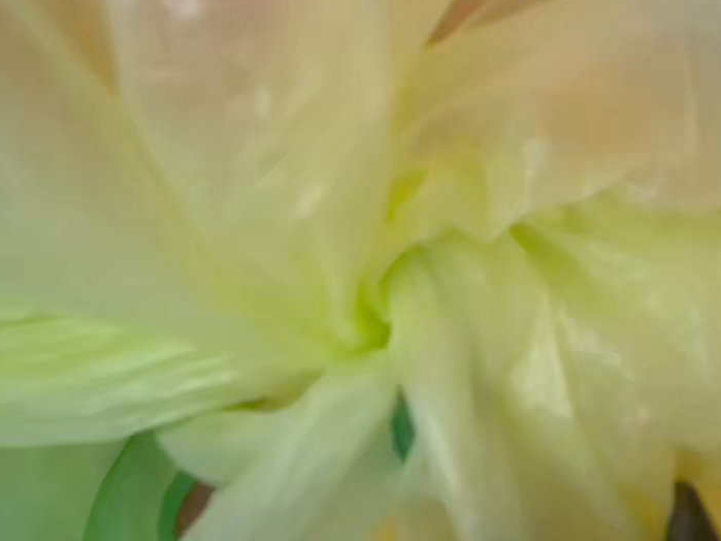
So is point [658, 506] further from the camera than 30 mm, would you say? Answer yes or no.
Yes.
I want to know how far point [294, 40] is from the camera.
Approx. 68 mm.
Distance of point [399, 239] from the lens?
Approx. 82 mm.
I'd like the distance from the camera to point [558, 417].
Approx. 79 mm.
Roughly how far is point [294, 40] from point [658, 506] in the actual scene?
Approx. 63 mm.
Calculate the distance from point [94, 4] to point [399, 239].
Approx. 35 mm.
Distance from camera to point [222, 310]: does it exceed 40 mm? Answer yes or no.
Yes.
Is point [94, 4] more than 200 mm from where the picture was taken? Answer yes or no.
No.
